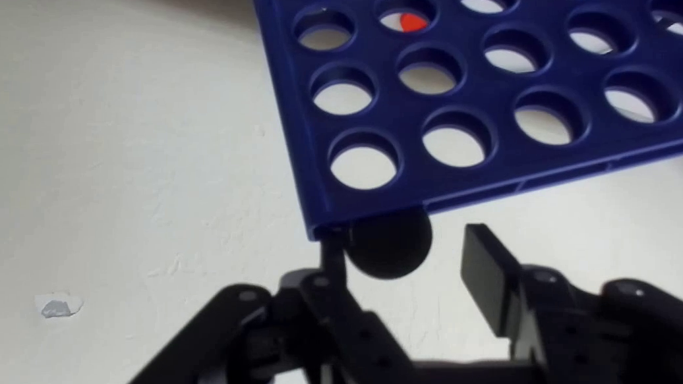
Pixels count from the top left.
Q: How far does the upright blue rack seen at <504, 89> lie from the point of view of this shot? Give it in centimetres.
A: 18.9
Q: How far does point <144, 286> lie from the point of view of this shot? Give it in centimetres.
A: 29.1
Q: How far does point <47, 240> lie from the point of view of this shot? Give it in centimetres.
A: 26.9
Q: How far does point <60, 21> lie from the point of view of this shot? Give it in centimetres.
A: 32.2
